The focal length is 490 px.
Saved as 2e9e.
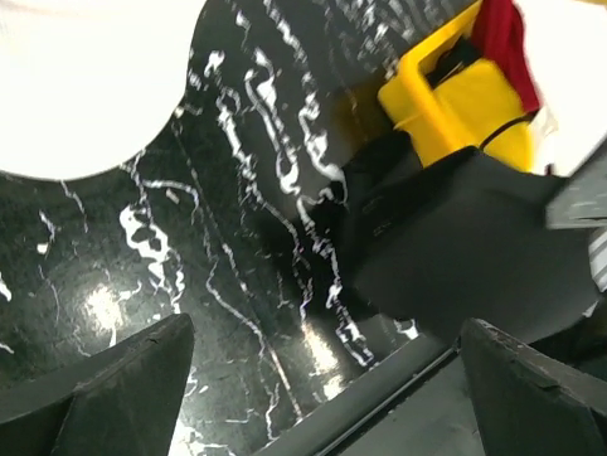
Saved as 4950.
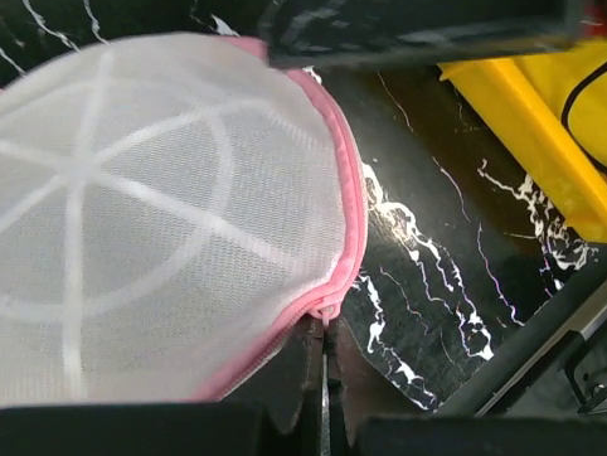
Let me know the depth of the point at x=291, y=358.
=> 10.3 centimetres
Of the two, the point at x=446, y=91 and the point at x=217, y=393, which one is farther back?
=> the point at x=446, y=91
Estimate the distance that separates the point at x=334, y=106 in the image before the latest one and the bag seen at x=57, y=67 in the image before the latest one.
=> 24.9 centimetres
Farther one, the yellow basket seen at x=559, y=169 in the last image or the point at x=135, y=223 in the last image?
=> the yellow basket seen at x=559, y=169 in the last image
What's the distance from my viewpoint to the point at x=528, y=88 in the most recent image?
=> 28.3 centimetres
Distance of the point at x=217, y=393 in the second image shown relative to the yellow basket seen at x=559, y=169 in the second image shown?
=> 28.3 centimetres
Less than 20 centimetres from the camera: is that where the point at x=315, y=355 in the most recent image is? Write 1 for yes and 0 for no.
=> 1
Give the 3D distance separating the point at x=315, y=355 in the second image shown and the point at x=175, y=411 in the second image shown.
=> 7.3 centimetres
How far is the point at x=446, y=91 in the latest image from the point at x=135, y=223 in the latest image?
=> 25.6 centimetres
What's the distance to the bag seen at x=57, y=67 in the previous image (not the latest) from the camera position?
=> 25.7 centimetres
